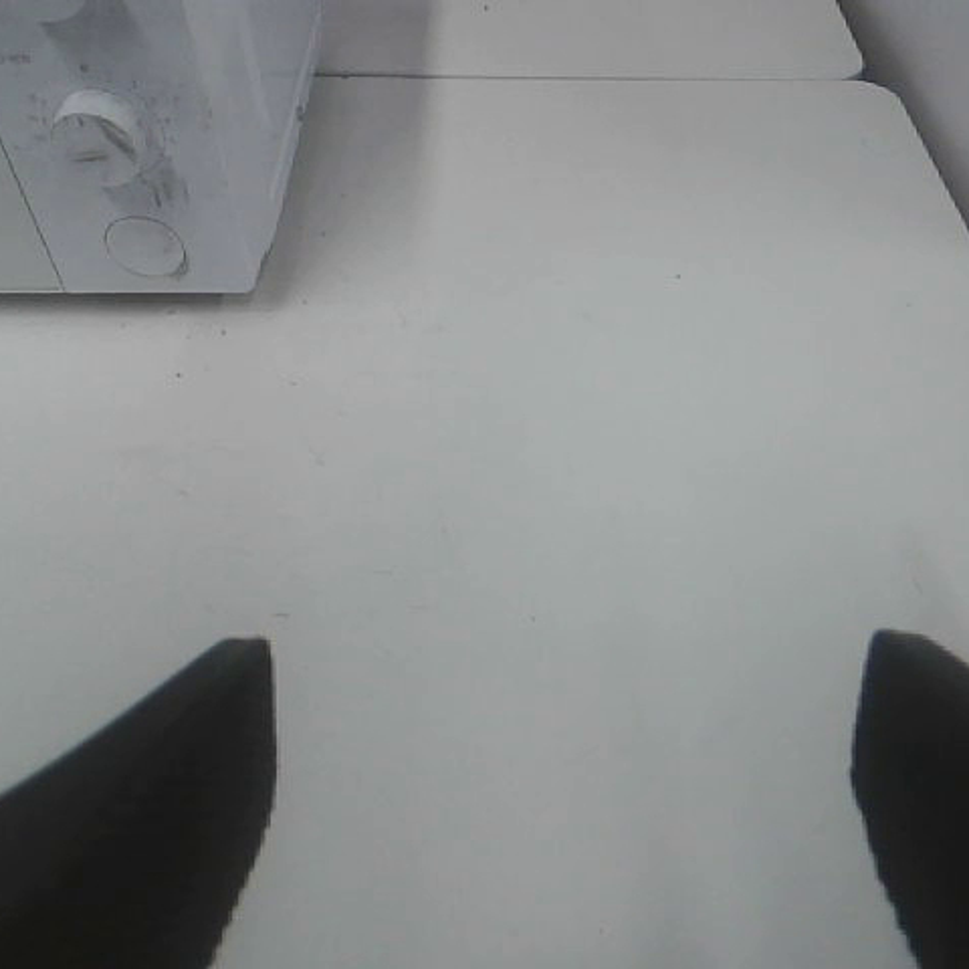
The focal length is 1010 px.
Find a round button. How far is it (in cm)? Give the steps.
Pixel: (144, 243)
Opposite edges: (108, 246), (182, 246)
Apparent span = 182 − 108 = 74 px
True span ≈ 3.5 cm
Depth = focal length × true span ÷ apparent span = 1010 × 3.5 ÷ 74 = 47.8 cm
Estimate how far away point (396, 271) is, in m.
0.551
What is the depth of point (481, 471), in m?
0.454
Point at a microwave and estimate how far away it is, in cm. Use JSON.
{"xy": [112, 140], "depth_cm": 42.5}
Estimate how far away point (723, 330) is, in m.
0.525
